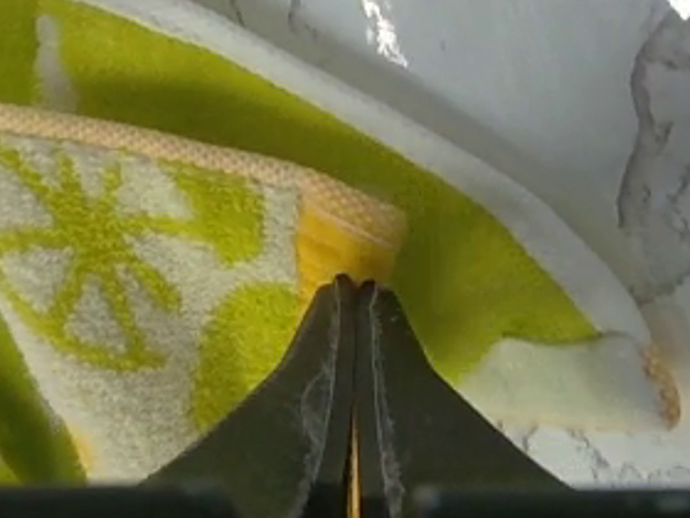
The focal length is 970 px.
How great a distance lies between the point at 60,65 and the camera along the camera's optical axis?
18.2 cm

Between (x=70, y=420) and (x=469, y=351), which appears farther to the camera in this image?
(x=70, y=420)

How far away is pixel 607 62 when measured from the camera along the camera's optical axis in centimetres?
12.5

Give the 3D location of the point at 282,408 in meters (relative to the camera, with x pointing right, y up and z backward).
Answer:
(-0.006, -0.015, -0.097)

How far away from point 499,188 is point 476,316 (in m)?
0.021

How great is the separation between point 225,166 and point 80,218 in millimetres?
33

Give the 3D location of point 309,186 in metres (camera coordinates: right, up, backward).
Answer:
(-0.005, 0.011, -0.150)

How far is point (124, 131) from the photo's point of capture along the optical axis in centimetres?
16.0

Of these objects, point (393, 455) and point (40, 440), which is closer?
point (393, 455)

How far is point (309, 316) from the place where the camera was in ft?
0.428

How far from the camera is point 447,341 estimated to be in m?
0.156

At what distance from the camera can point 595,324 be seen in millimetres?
142

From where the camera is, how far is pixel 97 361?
0.181 metres

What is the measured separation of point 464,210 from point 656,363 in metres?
0.036

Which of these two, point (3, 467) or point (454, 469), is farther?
point (3, 467)

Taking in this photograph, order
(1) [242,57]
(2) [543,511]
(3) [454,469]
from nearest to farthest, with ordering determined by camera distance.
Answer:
(2) [543,511] → (3) [454,469] → (1) [242,57]

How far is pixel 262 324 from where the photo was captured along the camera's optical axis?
0.166m

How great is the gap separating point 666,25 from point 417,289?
58 mm

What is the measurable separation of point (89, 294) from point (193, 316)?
20 millimetres

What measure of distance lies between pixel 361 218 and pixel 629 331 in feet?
0.141

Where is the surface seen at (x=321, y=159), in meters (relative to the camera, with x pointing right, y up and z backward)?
(-0.004, 0.017, -0.159)

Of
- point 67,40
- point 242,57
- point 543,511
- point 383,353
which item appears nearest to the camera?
point 543,511

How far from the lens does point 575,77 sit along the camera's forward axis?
0.424ft
